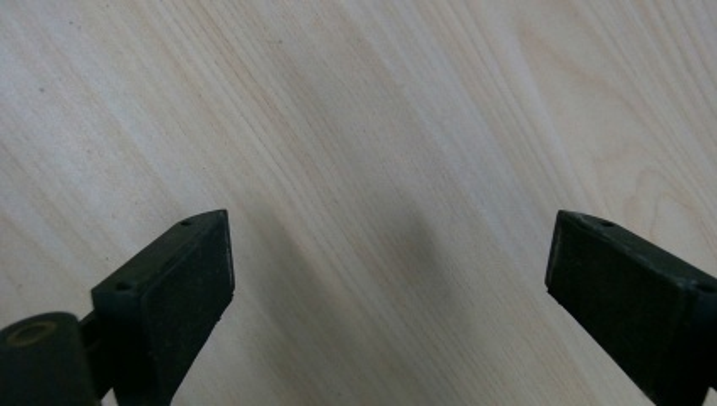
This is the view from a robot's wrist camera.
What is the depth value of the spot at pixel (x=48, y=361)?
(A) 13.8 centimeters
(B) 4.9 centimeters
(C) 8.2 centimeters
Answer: B
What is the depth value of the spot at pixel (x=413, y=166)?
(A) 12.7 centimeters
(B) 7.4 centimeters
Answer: A
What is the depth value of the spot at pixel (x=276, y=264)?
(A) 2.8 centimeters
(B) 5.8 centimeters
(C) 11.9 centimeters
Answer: C
